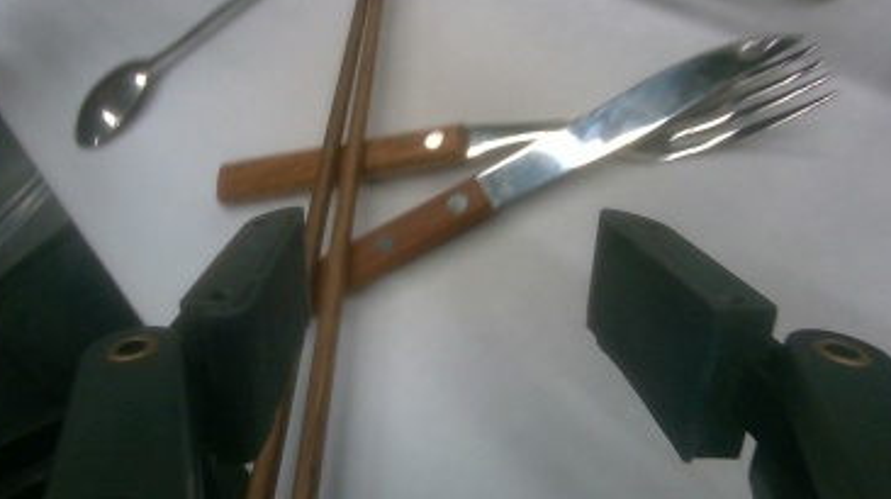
Please compute the straight-line distance between the knife at (665, 96) and the spoon at (113, 103). In centimeters, please. Digits only.
Answer: 24.1
